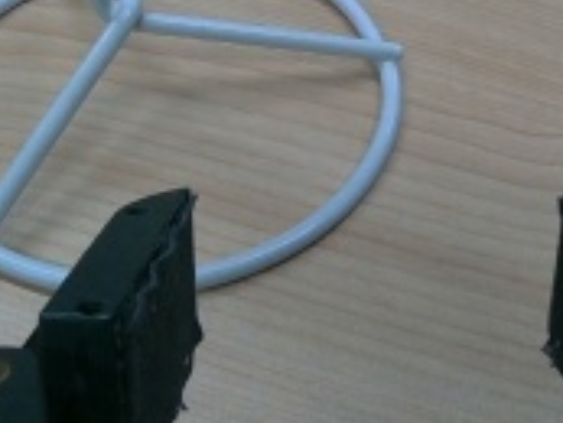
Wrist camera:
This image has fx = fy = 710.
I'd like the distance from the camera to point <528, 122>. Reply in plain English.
It's 0.189 m away.
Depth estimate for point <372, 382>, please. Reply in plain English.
Its depth is about 0.147 m.
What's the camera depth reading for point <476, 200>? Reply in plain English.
Roughly 0.173 m from the viewpoint.
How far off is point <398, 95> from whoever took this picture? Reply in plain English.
Approximately 0.191 m.
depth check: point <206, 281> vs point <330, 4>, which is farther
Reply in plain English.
It's point <330, 4>.
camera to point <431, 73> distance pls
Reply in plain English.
Approximately 0.201 m.
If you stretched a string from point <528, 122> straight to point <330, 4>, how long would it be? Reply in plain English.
Best guess: 0.073 m.
